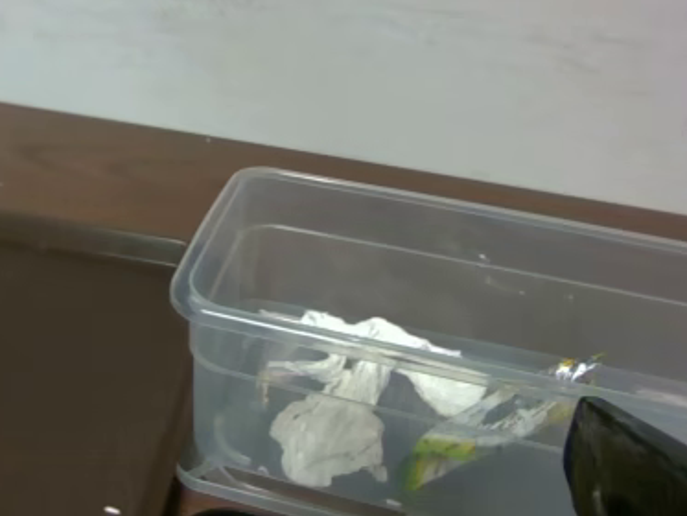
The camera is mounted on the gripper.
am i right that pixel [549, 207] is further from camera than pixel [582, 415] yes
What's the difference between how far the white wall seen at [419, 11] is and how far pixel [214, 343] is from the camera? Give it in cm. approx. 31.3 centimeters
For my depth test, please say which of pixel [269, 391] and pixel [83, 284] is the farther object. pixel [83, 284]
